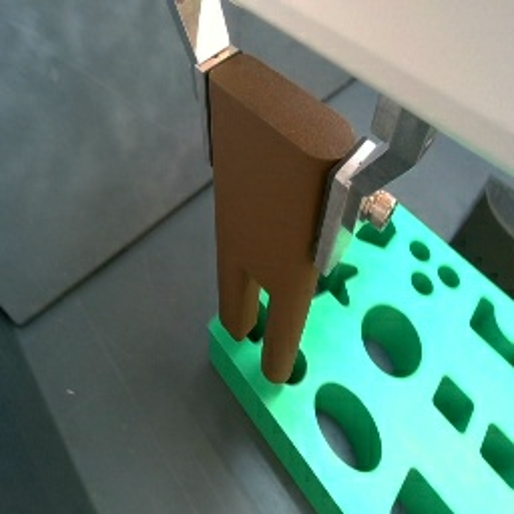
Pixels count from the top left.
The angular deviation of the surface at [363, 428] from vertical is 4°.
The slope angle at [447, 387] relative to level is 85°.
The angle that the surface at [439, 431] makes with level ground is 1°.
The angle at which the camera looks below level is 51°.
